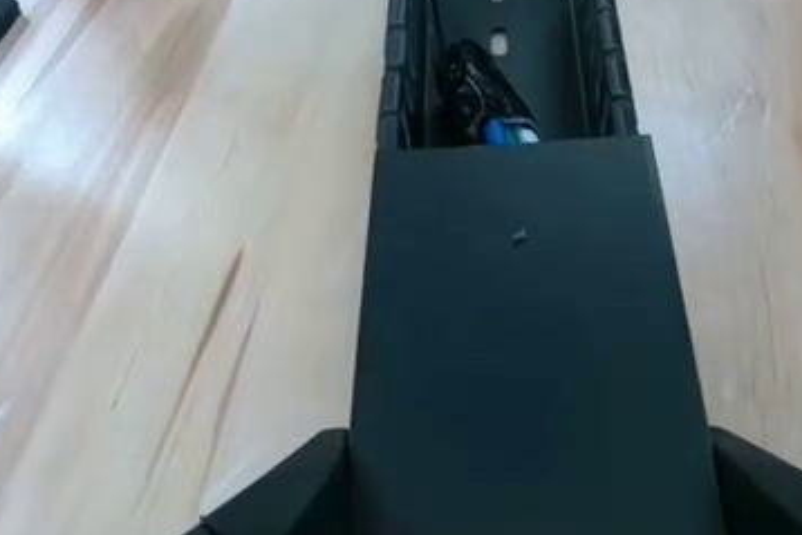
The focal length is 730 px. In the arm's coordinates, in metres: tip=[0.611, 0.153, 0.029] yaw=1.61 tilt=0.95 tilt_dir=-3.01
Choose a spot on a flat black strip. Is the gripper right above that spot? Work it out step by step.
Flat black strip: pixel (514, 285)
Where the gripper would land: (533, 475)
Offset right in the image ≈ -0.001 m
Offset up in the image ≈ 0.027 m
Image right, in the arm's axes = (cos(yaw), sin(yaw)) = (cos(1.61), sin(1.61)) = (-0.039, 0.999)
Image up, in the arm's axes = (-sin(yaw), cos(yaw)) = (-0.999, -0.039)
Move = offset right · image right + offset up · image up = -0.001 · (-0.039, 0.999) + 0.027 · (-0.999, -0.039) = (-0.027, -0.002) m
Target = tip + move = (0.611, 0.153) + (-0.027, -0.002) = (0.584, 0.151) m
Length of the move = √((-0.027)² + (-0.002)²) = 0.027 m
Lined up (within 0.02 m)? 0.027 ≥ 0.02, so no
